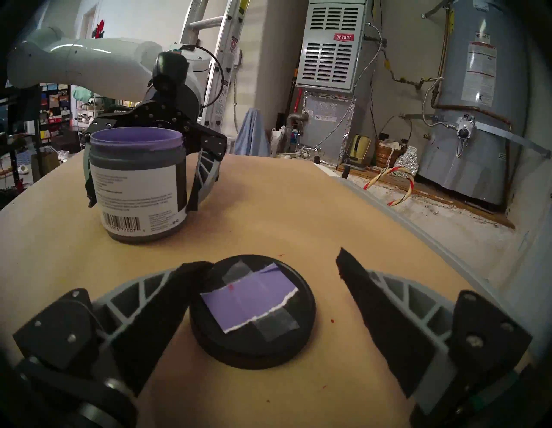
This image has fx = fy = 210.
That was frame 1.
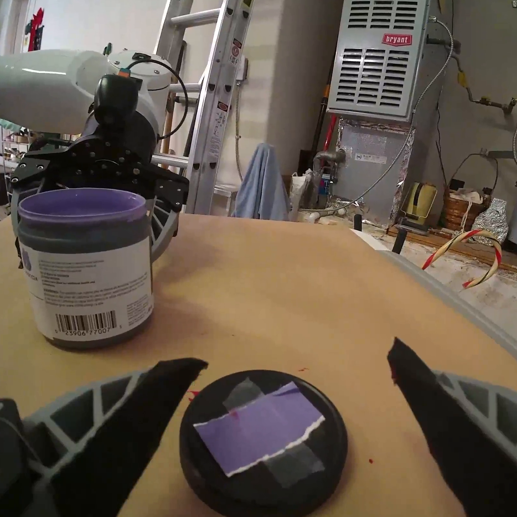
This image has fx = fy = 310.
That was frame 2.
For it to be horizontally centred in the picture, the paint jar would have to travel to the right.
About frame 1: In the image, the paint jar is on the left.
